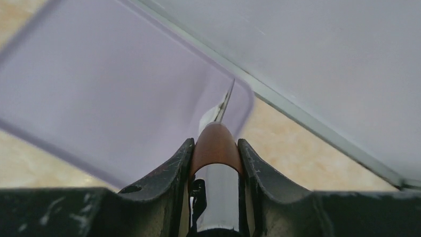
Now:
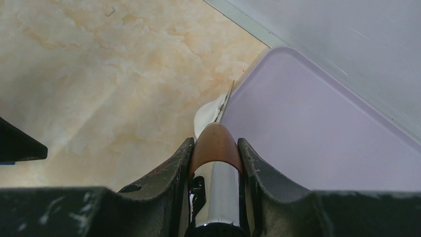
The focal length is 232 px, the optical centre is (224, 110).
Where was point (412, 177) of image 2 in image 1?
[221, 96]
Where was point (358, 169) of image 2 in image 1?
[170, 92]
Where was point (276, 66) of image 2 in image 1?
out of view
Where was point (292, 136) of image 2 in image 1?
[101, 67]
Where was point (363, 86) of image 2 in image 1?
[179, 17]
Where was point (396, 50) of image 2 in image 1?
out of view
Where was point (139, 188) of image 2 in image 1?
on the gripper
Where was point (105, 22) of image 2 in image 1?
out of view
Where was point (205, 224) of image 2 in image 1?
moved
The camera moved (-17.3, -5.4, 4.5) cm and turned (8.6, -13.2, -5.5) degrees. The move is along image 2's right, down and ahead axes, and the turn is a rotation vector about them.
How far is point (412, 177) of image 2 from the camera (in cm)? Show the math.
Same point in image 1: (221, 96)
Lens distortion: small
Corrected for the turn = (221, 96) rotated by (-8.6, 13.2, 5.5) degrees = (275, 133)
Disparity in x = 275 - 412 = -137 px
Pixels from centre = 275 - 224 = 51 px
Depth = (focal length * move right - pixels from centre * move ahead) / disparity = (232 * (-17.3) - 51 * 4.5) / (-137) = (-4013.6 - 229.5) / (-137) = -4243.1 / (-137) = 31.0 cm
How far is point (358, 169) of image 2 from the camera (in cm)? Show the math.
Same point in image 1: (170, 92)
Lens distortion: small
Corrected for the turn = (170, 92) rotated by (-8.6, 13.2, 5.5) degrees = (225, 125)
Disparity in x = 225 - 358 = -133 px
Pixels from centre = 225 - 224 = 1 px
Depth = (focal length * move right - pixels from centre * move ahead) / disparity = (232 * (-17.3) - 1 * 4.5) / (-133) = (-4013.6 - 4.5) / (-133) = -4018.1 / (-133) = 30.2 cm
